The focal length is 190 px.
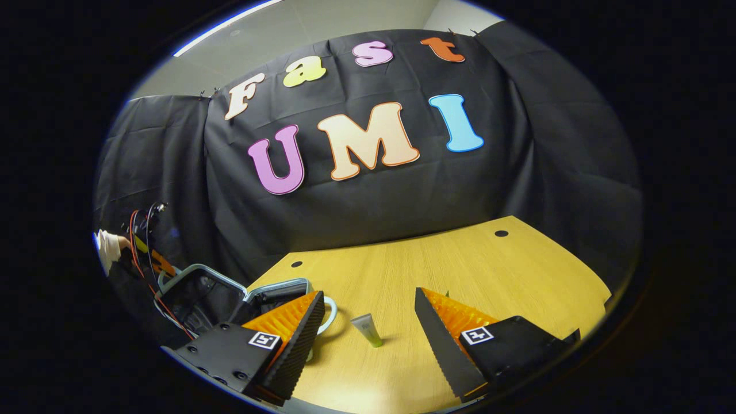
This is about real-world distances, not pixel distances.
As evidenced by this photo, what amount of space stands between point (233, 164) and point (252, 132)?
223 millimetres

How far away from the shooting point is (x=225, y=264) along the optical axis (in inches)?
34.36

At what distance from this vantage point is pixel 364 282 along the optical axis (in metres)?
0.55

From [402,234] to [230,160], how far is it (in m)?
1.00

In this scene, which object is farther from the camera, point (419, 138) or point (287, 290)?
point (419, 138)

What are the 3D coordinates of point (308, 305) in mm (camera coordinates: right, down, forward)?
(-46, 81, 122)

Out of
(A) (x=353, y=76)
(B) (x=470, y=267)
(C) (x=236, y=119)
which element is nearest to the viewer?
(B) (x=470, y=267)

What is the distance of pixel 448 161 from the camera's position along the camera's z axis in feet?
2.15

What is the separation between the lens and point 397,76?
585mm

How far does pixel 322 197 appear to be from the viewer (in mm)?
756

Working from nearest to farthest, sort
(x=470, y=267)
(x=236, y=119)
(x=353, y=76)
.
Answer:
(x=470, y=267) < (x=353, y=76) < (x=236, y=119)

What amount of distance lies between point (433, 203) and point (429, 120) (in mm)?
388

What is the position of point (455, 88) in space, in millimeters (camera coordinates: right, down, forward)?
(388, -622, 552)

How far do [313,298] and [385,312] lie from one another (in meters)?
0.34

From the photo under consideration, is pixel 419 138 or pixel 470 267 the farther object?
pixel 419 138

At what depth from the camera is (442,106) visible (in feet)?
1.94

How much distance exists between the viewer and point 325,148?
2.295 ft

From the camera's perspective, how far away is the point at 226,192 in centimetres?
81.0

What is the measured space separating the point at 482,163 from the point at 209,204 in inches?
58.99

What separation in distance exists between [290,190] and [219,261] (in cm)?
74.6

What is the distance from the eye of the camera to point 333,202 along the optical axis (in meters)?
0.76

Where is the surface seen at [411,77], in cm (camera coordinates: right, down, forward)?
(19.4, -67.5, 57.7)

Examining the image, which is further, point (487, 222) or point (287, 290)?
point (487, 222)
